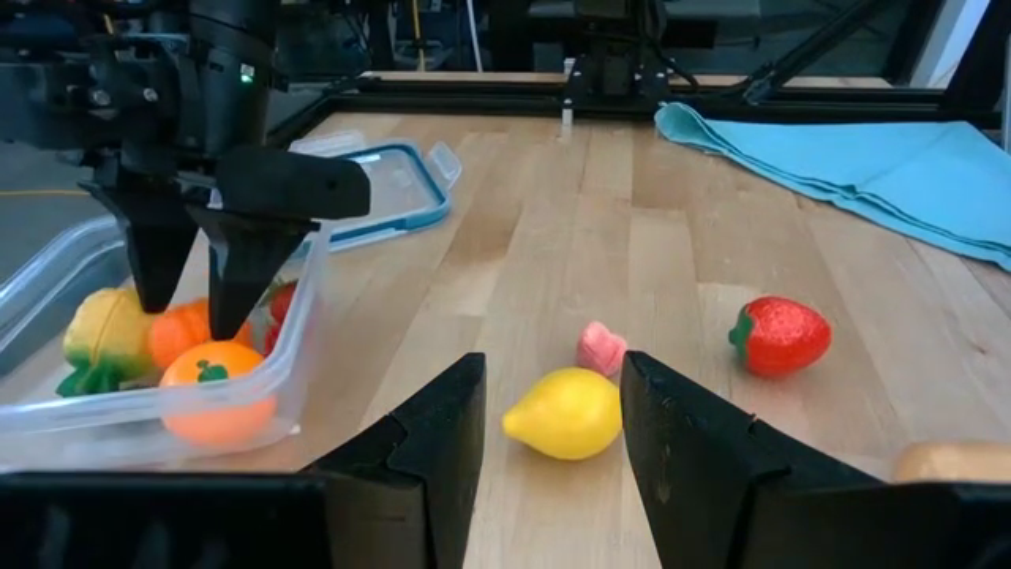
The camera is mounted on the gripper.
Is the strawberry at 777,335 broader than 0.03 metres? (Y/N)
Y

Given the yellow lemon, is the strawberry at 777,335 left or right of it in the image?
Right

